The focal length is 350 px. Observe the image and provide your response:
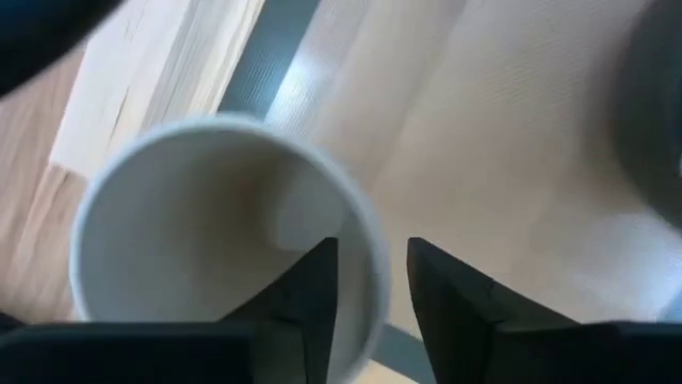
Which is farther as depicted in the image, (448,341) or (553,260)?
(553,260)

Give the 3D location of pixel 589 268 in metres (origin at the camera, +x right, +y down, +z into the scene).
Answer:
(0.136, 0.040, 0.188)

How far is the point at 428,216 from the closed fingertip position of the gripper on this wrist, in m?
0.088

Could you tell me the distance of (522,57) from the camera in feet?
0.567

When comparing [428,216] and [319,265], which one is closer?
[319,265]

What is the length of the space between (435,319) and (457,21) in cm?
15.2

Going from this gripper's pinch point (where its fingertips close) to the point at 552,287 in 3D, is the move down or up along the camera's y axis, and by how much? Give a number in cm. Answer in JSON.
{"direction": "down", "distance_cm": 3.2}

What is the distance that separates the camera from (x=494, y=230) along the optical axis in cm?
18.8

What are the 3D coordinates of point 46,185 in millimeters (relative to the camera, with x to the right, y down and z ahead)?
(-175, -7, 202)

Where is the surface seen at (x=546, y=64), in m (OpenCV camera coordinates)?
(0.102, -0.067, 0.173)

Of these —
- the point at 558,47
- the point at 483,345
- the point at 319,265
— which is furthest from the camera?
the point at 558,47

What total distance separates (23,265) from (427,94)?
0.261m

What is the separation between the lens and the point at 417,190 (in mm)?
187

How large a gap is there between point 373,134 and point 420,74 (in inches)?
1.53

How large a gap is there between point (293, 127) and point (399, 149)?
5.8 centimetres

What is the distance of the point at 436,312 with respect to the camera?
8.1 centimetres

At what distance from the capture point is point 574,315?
193 millimetres

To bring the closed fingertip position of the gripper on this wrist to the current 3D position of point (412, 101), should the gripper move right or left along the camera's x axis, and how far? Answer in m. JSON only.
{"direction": "right", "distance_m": 0.026}

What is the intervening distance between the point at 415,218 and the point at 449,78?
0.247 feet

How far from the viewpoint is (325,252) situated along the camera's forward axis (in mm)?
93

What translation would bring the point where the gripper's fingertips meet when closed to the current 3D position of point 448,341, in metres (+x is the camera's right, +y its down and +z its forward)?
(0.013, 0.013, -0.034)

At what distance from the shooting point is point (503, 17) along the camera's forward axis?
0.559ft

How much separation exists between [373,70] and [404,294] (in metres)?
0.124

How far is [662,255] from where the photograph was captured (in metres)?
0.184

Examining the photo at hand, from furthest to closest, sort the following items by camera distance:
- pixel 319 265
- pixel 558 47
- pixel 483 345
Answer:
1. pixel 558 47
2. pixel 319 265
3. pixel 483 345

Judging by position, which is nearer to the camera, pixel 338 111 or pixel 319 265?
pixel 319 265

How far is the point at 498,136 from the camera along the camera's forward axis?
7.08 inches
